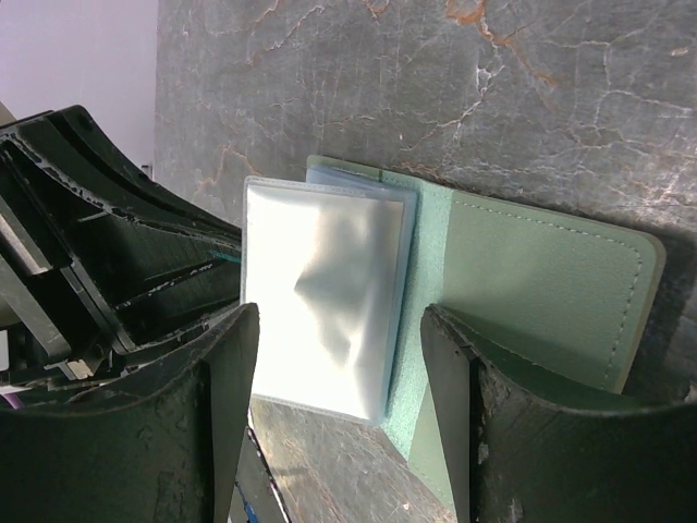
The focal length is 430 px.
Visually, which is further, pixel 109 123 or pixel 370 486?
pixel 109 123

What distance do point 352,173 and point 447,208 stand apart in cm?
5.4

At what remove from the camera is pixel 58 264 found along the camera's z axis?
0.158 meters

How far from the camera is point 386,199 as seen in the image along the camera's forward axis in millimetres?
149

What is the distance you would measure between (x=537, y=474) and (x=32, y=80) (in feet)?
2.177

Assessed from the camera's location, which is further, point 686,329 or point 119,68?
point 119,68

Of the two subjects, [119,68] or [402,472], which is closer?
[402,472]

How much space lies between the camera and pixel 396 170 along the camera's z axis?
0.163 metres

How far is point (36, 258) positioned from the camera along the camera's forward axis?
154 mm

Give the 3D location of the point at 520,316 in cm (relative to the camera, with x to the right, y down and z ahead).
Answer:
(4.9, 1.5, 12.0)

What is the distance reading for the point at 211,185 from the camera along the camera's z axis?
1.183ft

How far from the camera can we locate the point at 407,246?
0.153 meters

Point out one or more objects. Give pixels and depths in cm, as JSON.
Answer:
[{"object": "card holder", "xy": [523, 272], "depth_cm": 11.8}]

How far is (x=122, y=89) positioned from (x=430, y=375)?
601mm

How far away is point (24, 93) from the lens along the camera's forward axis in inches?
20.49

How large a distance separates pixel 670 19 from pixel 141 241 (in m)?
0.182

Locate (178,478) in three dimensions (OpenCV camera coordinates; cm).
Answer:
(-3.0, 3.9, 7.6)

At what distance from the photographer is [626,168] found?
0.097 meters
